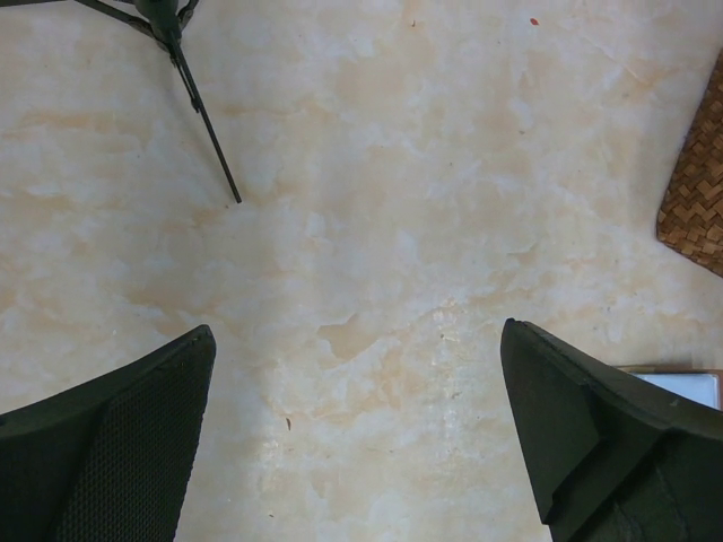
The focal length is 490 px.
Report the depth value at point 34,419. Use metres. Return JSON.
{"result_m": 0.073}
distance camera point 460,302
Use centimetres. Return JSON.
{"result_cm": 35.6}
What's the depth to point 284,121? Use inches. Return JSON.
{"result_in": 12.9}
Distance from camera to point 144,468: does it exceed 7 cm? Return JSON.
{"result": true}
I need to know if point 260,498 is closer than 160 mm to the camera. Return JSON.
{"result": false}
